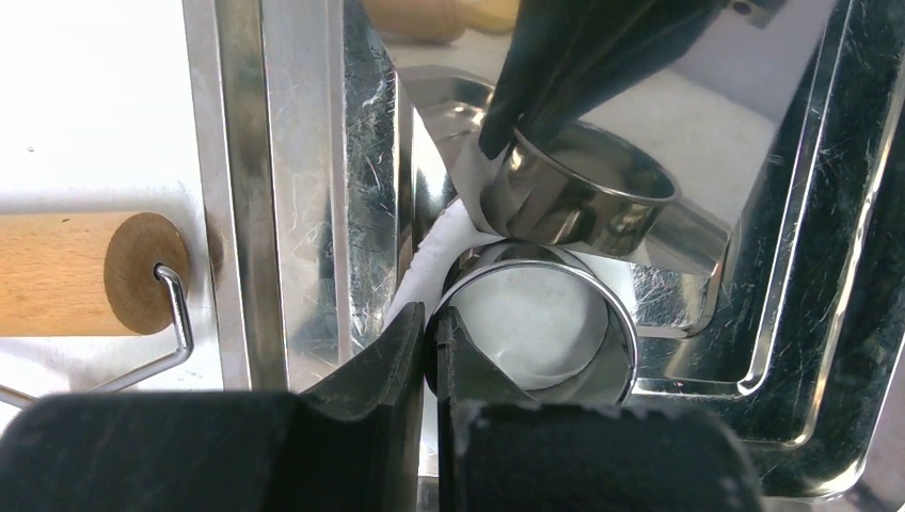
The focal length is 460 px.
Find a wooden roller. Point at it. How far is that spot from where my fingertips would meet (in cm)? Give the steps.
Where the fingertips would meet: pixel (434, 314), depth: about 14.9 cm
Wooden roller: pixel (83, 288), depth: about 13.0 cm
Forward = object depth - fingertip depth = 13.0 - 14.9 = -1.9 cm
Right of the fingertips: about -10.0 cm
Down from the fingertips: about -0.9 cm
Distance = sqrt(forward^2 + right^2 + down^2) = sqrt((-1.9)^2 + (-10.0)^2 + (-0.9)^2) = 10.2 cm
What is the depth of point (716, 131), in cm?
15.9
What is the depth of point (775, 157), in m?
0.161
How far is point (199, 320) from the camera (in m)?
0.174
